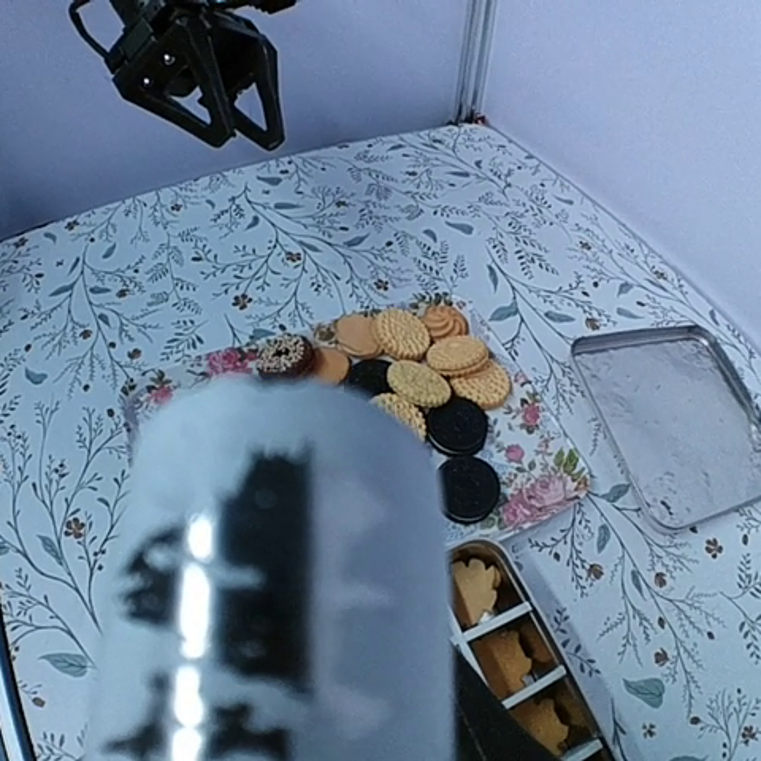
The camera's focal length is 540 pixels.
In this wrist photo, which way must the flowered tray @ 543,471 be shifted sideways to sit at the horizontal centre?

Left

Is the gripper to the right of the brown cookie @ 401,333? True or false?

False

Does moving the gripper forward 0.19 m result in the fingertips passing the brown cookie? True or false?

False

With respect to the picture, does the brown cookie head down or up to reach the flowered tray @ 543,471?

Down

